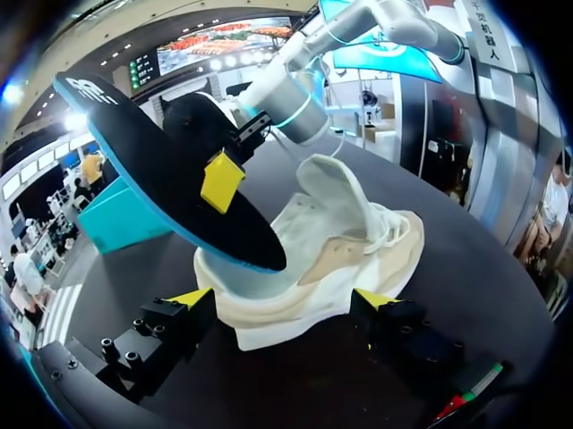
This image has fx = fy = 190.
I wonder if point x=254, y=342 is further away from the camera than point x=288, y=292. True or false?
true
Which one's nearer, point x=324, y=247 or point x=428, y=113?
point x=324, y=247
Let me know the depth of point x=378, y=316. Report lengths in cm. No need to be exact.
7 centimeters
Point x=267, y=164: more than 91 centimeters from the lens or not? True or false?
false
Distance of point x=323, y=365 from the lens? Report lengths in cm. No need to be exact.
15 centimeters
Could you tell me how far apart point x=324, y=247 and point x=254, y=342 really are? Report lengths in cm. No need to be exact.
13 centimeters
